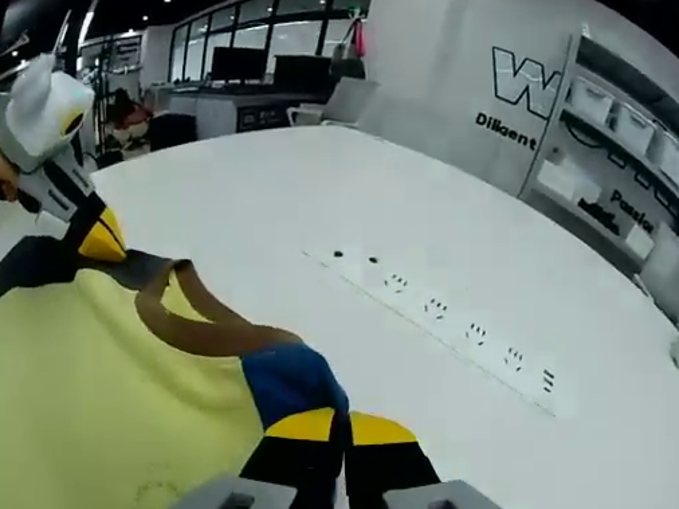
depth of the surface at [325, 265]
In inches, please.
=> 9.9 inches
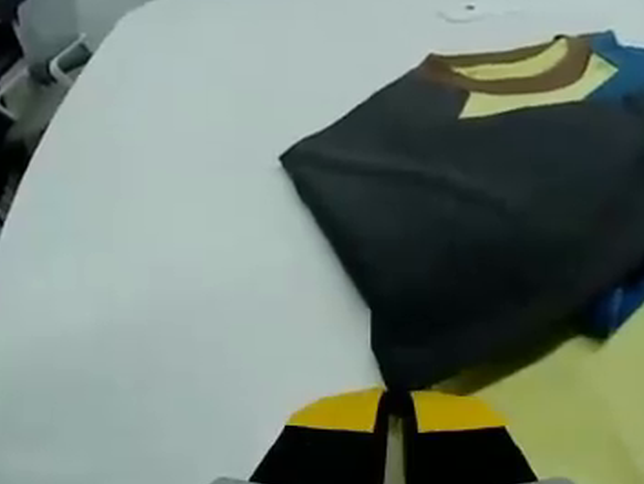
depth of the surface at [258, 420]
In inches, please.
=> 5.3 inches
